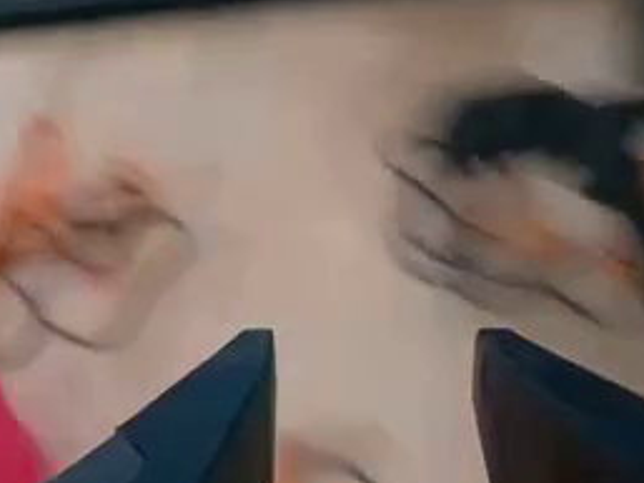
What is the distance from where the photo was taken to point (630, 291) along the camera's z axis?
13.32 inches

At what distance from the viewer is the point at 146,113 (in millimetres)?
473

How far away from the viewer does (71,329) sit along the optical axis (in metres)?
0.39

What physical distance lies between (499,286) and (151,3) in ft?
1.02

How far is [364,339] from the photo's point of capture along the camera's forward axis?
1.154ft

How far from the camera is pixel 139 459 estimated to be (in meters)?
0.07

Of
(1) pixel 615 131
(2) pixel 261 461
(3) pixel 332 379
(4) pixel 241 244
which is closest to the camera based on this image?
(2) pixel 261 461

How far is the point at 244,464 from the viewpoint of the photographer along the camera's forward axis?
0.08 metres

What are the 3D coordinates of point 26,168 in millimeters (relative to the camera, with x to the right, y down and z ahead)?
(-171, -42, 464)

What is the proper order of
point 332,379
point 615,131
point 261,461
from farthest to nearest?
1. point 332,379
2. point 615,131
3. point 261,461

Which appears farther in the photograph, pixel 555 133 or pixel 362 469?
pixel 362 469

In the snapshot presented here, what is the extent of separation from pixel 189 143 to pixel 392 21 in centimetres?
13.9

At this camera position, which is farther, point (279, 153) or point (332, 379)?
point (279, 153)

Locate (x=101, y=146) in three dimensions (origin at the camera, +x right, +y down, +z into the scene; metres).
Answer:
(-0.127, -0.055, 0.464)

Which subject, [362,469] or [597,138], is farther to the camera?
[362,469]

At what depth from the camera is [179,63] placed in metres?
0.49

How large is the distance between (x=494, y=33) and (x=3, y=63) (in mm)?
321

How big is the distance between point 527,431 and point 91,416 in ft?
0.99

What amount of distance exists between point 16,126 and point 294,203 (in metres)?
0.20

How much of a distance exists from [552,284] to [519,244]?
0.081ft

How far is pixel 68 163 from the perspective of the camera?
0.46 metres

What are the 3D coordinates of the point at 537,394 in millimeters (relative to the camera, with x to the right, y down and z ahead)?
(23, 16, 86)

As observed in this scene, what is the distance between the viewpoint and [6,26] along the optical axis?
0.56 m
